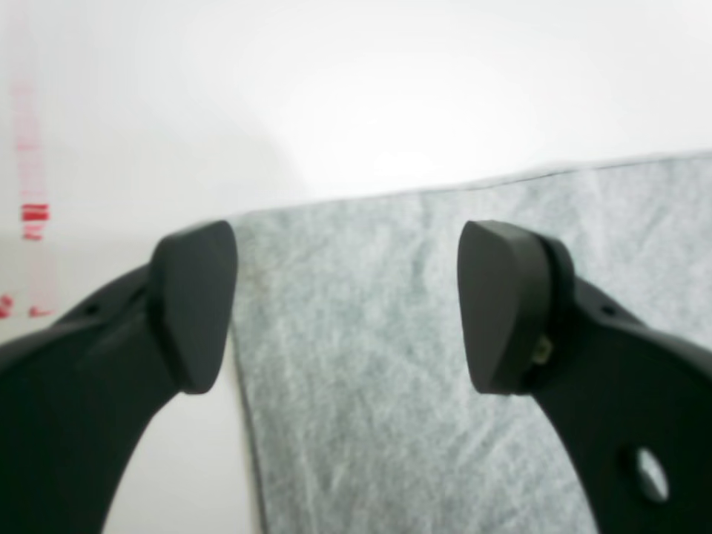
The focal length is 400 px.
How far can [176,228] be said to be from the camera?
0.182m

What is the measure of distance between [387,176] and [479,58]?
0.271ft

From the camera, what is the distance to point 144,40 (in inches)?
7.34

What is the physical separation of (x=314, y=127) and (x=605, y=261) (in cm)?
16.7

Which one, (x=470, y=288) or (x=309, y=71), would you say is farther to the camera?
(x=309, y=71)

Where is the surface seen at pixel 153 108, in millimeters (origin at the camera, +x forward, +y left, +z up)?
(184, 93, 72)

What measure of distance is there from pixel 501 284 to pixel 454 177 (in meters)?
0.133

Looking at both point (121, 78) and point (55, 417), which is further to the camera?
point (121, 78)

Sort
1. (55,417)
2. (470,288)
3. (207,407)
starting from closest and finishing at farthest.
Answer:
(55,417) → (470,288) → (207,407)

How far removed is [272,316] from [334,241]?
4.5cm

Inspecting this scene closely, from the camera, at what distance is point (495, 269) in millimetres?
85

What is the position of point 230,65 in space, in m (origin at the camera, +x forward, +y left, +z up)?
(0.191, 0.059, 0.095)

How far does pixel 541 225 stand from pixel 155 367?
19.2cm

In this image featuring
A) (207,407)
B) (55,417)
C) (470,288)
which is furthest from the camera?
(207,407)

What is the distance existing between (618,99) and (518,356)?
21.3 centimetres

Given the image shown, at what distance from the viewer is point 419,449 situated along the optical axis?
19.1 cm

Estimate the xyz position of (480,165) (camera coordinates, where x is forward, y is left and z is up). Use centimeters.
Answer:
(20.7, -6.4, 5.2)

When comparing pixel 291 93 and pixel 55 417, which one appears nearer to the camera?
pixel 55 417

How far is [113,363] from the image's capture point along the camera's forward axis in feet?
0.234

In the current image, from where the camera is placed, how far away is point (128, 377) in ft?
0.245

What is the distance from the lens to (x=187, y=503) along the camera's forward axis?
0.174 m

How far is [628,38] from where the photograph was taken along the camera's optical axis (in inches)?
8.92

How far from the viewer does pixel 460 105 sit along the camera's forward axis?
0.208 m
